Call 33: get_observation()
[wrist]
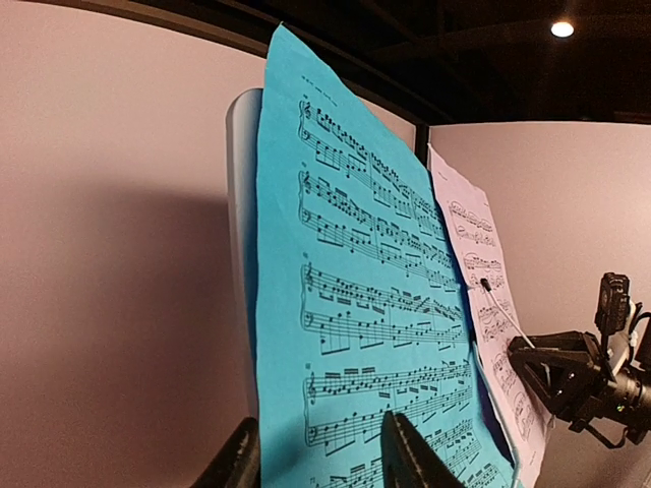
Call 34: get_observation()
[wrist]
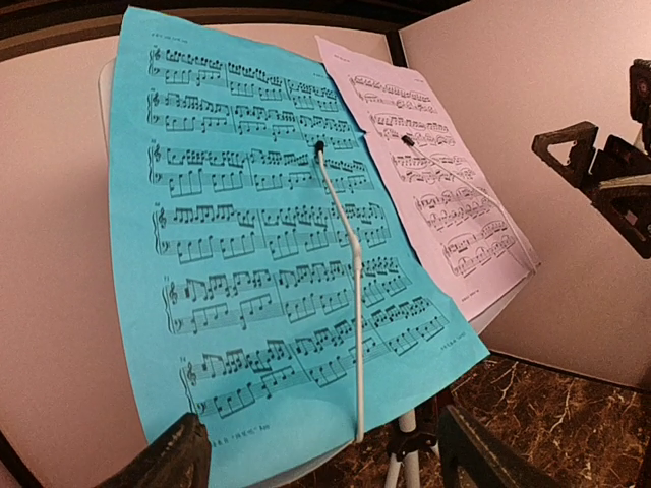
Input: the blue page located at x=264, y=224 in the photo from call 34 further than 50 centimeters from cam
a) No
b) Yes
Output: a
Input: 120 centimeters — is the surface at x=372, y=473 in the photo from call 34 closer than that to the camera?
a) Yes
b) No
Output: a
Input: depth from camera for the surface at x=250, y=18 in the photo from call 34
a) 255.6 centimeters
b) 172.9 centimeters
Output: a
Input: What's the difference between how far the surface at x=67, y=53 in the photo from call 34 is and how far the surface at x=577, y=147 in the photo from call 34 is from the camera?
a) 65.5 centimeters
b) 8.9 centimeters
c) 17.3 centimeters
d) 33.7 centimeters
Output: c
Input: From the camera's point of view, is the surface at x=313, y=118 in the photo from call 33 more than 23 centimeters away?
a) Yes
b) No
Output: b
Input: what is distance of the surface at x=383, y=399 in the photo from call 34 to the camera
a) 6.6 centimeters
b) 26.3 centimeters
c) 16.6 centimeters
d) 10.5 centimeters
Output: c
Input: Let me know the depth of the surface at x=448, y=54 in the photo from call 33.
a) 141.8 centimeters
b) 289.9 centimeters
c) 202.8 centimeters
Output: b
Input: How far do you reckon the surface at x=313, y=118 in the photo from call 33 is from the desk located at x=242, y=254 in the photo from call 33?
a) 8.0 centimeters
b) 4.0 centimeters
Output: a
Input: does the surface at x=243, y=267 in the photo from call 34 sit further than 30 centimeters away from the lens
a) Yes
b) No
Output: b
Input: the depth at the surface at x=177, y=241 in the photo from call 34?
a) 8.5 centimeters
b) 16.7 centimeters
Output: b
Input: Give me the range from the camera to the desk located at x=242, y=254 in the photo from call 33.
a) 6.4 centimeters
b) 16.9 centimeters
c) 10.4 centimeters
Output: c
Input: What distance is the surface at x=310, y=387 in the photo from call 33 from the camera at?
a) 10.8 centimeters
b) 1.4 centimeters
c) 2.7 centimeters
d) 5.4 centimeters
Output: a
